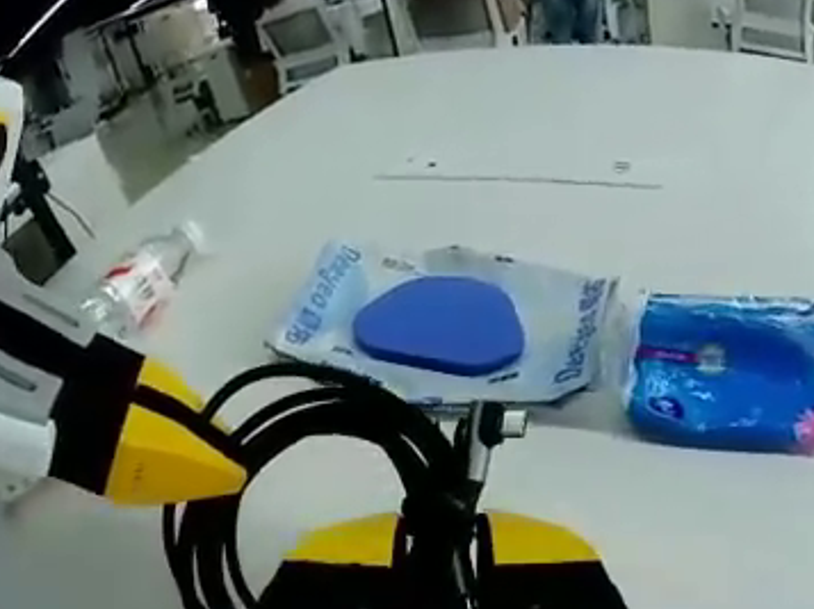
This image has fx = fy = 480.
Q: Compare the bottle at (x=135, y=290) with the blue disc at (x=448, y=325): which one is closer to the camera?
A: the blue disc
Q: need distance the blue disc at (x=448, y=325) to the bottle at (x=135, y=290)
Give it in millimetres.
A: around 283 millimetres
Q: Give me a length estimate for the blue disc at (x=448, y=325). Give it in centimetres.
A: around 10.7 centimetres
